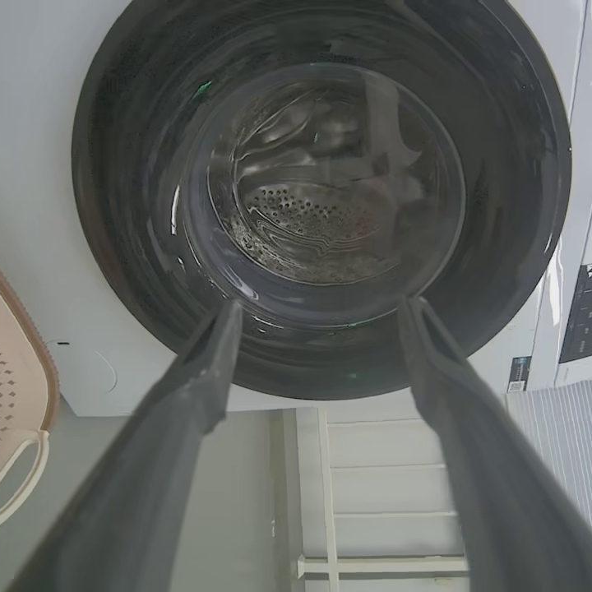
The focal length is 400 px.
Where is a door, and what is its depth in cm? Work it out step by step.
Location: (133, 164)
Edges: (76, 200), (557, 200)
Size in the image = 557 - 76 = 481 px
Real size ≈ 48.1 cm
Distance from the camera = focal length * real size / size in the image = 400 * 48.1 / 481 = 40.0 cm
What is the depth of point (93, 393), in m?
0.623
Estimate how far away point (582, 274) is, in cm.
47.1
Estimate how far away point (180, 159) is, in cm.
42.5
